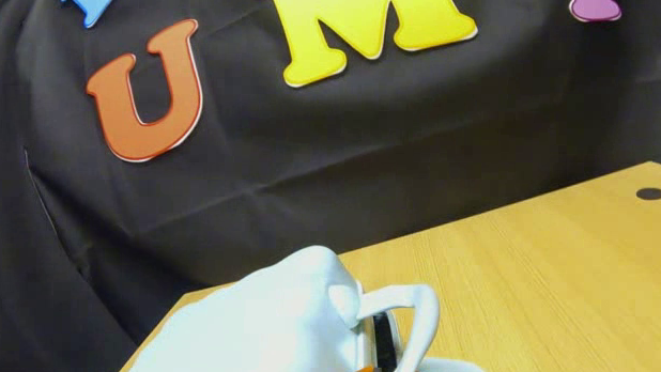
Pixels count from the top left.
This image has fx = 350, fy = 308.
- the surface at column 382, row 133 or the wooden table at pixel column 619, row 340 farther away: surface at column 382, row 133
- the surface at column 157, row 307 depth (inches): 28.4
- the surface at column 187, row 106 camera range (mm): 604
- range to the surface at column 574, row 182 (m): 0.523
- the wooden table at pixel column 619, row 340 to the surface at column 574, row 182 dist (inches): 17.2
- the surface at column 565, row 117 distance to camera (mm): 498
